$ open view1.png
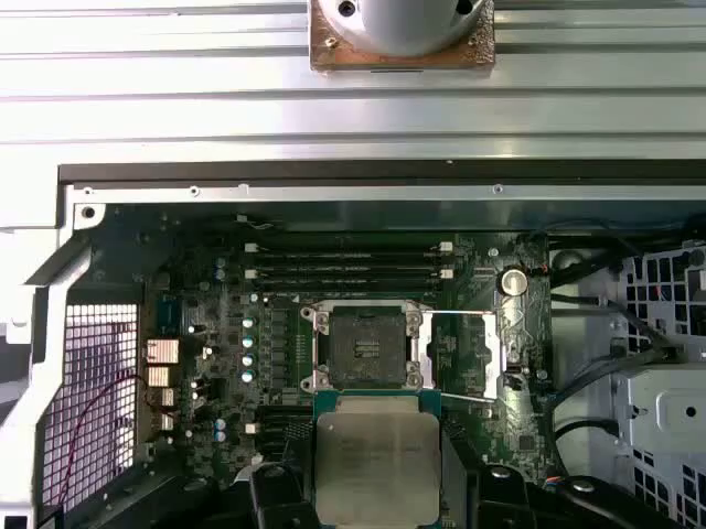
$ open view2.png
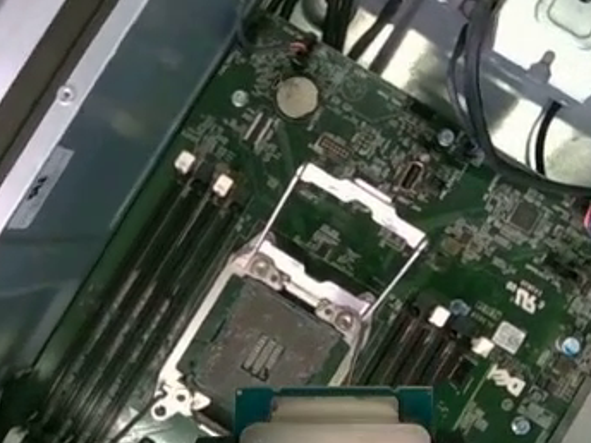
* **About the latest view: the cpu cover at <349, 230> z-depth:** 33 cm.
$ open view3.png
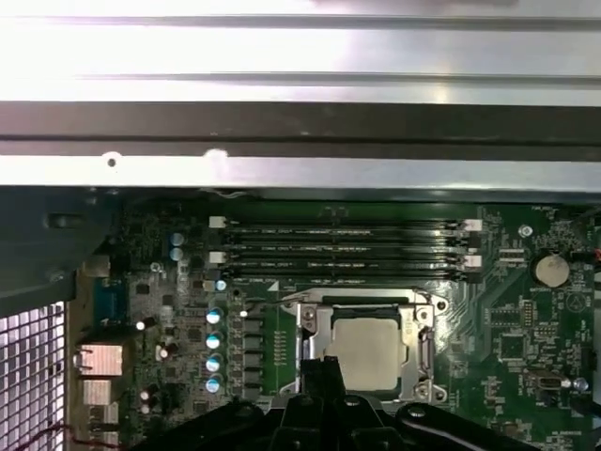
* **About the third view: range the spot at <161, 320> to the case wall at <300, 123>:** 19 cm.
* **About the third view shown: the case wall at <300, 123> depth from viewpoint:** 8 cm.
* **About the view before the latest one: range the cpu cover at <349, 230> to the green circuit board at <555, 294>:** 10 cm.
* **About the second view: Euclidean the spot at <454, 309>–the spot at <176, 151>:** 15 cm.
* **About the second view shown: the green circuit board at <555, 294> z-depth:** 33 cm.
